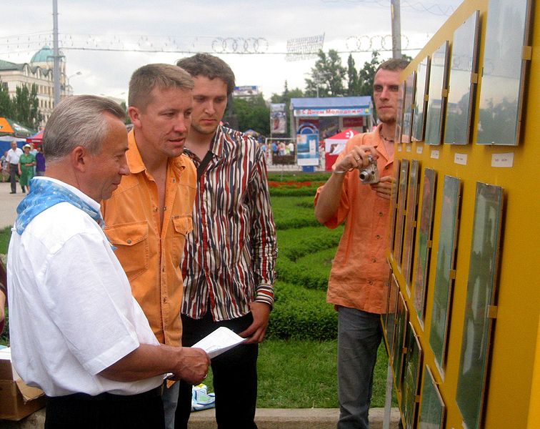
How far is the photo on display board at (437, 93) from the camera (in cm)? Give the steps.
Opposite edges: (440, 46), (432, 145)
Physical span ≈ 30.3 cm
Span in pixels = sqrt((440 - 432)^2 + (145 - 46)^2) = 99 px
Focal length ≈ 630 px
Distance from the camera = focal length * physical span / span in pixels = 630 * 30.3 / 99 = 192.8 cm
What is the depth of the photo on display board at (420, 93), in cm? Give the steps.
Opposite edges: (423, 59), (416, 141)
Physical span ≈ 29.6 cm
Span in pixels = sqrt((423 - 416)^2 + (141 - 59)^2) = 82 px
Distance from the camera = focal length * physical span / span in pixels = 630 * 29.6 / 82 = 227.4 cm
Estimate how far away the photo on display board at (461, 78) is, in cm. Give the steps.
Opposite edges: (467, 18), (456, 144)
Physical span ≈ 31.3 cm
Span in pixels = sqrt((467 - 456)^2 + (144 - 18)^2) = 126 px
Distance from the camera = focal length * physical span / span in pixels = 630 * 31.3 / 126 = 156.5 cm
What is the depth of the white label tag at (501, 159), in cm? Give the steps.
Opposite edges: (491, 160), (513, 160)
Physical span ≈ 4.4 cm
Span in pixels = 513 - 491 = 22 px
Distance from the camera = focal length * physical span / span in pixels = 630 * 4.4 / 22 = 126.0 cm
